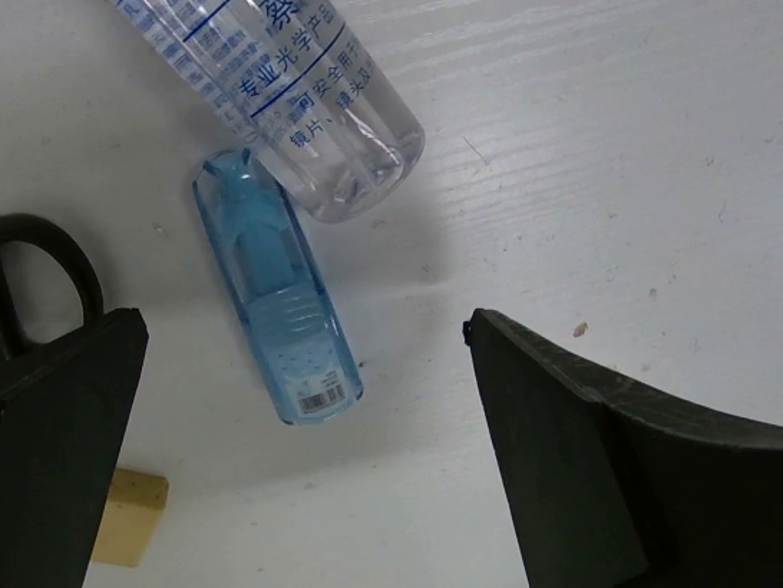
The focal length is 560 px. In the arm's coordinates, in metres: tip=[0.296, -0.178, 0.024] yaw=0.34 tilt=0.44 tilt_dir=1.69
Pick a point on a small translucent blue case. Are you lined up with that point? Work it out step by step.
Small translucent blue case: at (278, 296)
Going straight down, the gripper lands at: (306, 320)
Gap right in the image: about -0.007 m
Gap up in the image: about 0.010 m
Image right, in the arm's axes = (cos(yaw), sin(yaw)) = (cos(0.34), sin(0.34)) = (0.943, 0.333)
Image up, in the arm's axes = (-sin(yaw), cos(yaw)) = (-0.333, 0.943)
Move = gap right * image right + gap up * image up = -0.007 * (0.943, 0.333) + 0.010 * (-0.333, 0.943) = (-0.010, 0.007) m
Target = tip + move = (0.296, -0.178) + (-0.010, 0.007) = (0.286, -0.171) m
Distance to move = sqrt((-0.010)^2 + 0.007^2) = 0.012 m
Lined up (within 0.02 m)? 0.012 < 0.02, so yes
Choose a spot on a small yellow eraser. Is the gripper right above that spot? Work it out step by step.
Small yellow eraser: at (134, 517)
Going straight down, the gripper lands at: (306, 320)
Gap right in the image: about -0.058 m
Gap up in the image: about -0.074 m
Image right, in the arm's axes = (cos(yaw), sin(yaw)) = (cos(0.34), sin(0.34)) = (0.943, 0.333)
Image up, in the arm's axes = (-sin(yaw), cos(yaw)) = (-0.333, 0.943)
Move = gap right * image right + gap up * image up = -0.058 * (0.943, 0.333) + (-0.074) * (-0.333, 0.943) = (-0.030, -0.089) m
Target = tip + move = (0.296, -0.178) + (-0.030, -0.089) = (0.266, -0.267) m
Distance to move = sqrt((-0.030)^2 + (-0.089)^2) = 0.094 m
Lined up (within 0.02 m)? 0.094 >= 0.02, so no
